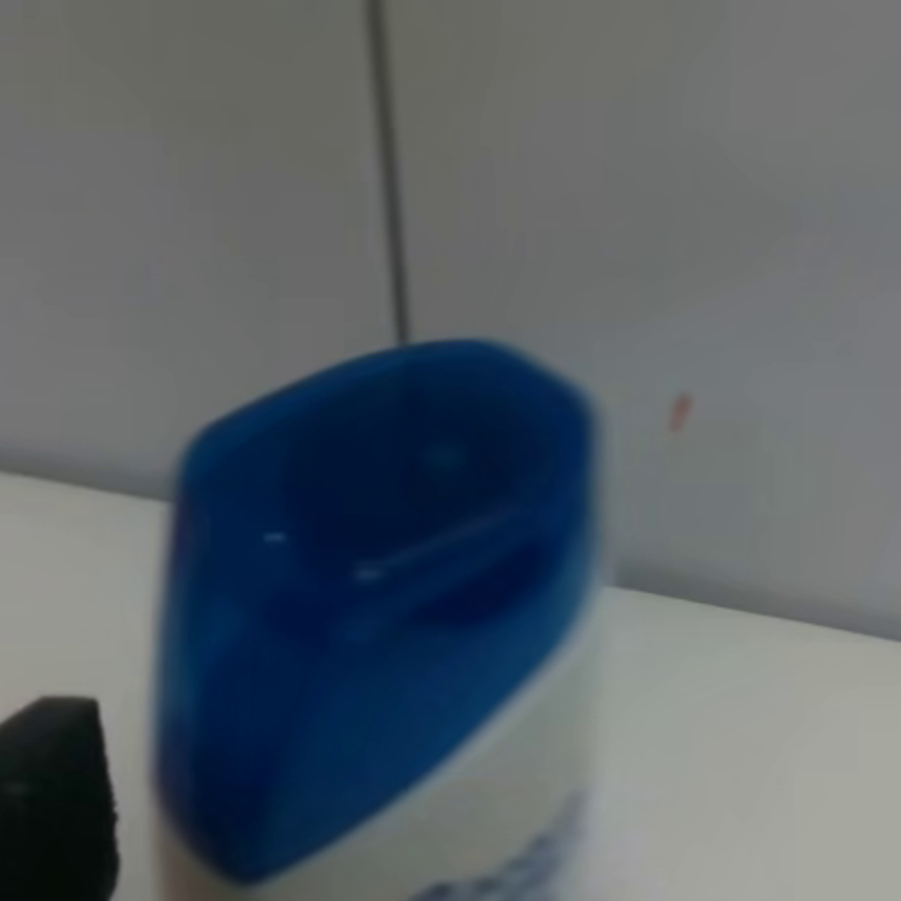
(1) Locate a blue cap with one point. If it isn't there, say "NOT_FOUND".
Solution: [379, 584]
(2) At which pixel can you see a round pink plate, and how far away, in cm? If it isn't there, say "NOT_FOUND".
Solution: NOT_FOUND
